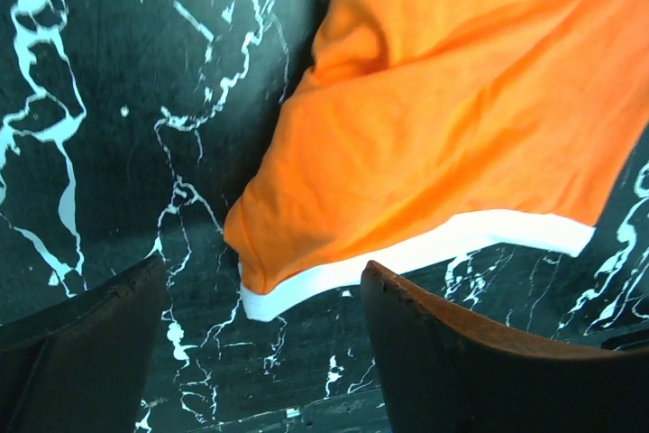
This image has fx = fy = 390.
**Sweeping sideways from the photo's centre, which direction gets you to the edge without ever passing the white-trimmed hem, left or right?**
Left.

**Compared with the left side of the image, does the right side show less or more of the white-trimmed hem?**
More.

